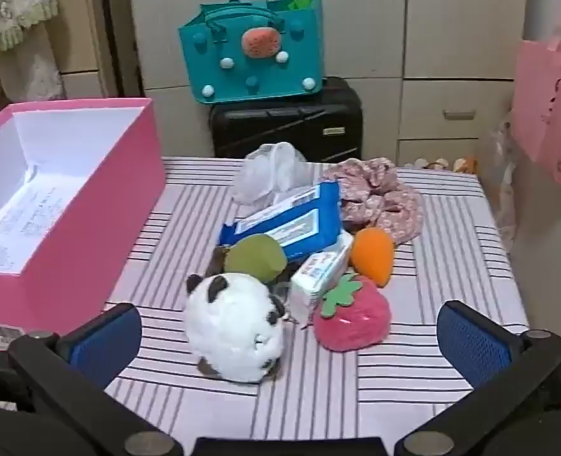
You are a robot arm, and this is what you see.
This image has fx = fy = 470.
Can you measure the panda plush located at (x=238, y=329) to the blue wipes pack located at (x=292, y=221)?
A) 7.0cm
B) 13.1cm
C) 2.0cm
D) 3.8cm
B

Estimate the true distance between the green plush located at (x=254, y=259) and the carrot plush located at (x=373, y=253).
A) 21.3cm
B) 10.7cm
B

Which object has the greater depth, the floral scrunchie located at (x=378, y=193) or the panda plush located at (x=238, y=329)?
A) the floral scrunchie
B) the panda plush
A

